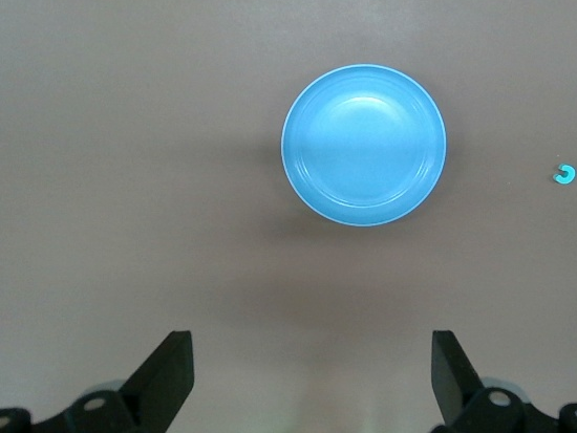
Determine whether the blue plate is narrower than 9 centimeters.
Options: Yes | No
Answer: No
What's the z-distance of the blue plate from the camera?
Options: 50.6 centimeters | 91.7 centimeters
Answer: 50.6 centimeters
